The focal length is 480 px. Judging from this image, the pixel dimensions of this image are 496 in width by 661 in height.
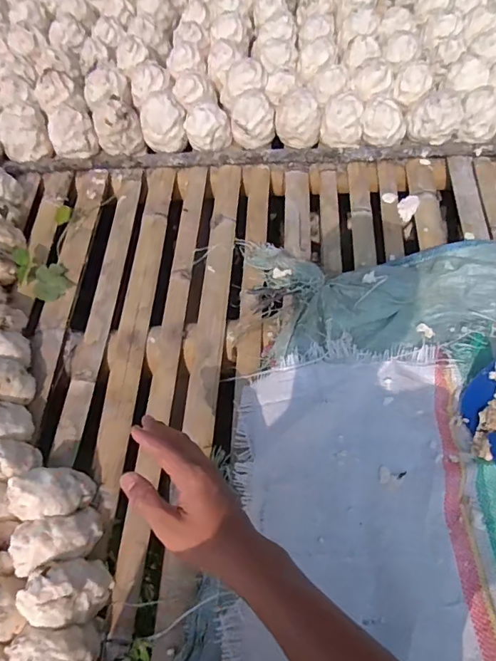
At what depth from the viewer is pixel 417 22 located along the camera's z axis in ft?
3.281

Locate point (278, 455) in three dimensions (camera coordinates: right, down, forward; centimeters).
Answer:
(3.8, 15.5, 58.2)

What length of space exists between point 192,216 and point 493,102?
1.865ft

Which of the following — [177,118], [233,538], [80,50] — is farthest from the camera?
[80,50]

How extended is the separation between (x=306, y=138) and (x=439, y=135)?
0.791ft

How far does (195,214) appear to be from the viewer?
34.32 inches

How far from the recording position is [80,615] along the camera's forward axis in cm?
50.2

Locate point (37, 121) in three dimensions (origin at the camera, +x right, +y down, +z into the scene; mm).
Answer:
(-381, -379, 916)

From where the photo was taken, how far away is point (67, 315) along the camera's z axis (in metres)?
0.771

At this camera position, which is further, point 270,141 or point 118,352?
point 270,141

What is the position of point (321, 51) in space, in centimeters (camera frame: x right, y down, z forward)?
(14.4, -54.0, 95.3)

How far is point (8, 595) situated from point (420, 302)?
650 millimetres

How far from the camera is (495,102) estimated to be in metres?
0.845

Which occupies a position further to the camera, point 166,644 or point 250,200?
point 250,200

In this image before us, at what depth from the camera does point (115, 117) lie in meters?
0.888

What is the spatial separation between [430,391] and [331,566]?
0.269 metres

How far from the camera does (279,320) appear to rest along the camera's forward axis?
0.728m

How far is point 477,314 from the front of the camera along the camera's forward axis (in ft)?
2.293

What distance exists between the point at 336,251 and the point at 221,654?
59.5 centimetres

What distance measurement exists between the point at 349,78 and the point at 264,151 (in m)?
0.209

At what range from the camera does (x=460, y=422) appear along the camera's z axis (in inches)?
24.13

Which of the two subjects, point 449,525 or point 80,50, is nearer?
point 449,525

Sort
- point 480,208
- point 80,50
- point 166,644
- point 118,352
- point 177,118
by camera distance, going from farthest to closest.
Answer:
point 80,50 → point 177,118 → point 480,208 → point 118,352 → point 166,644
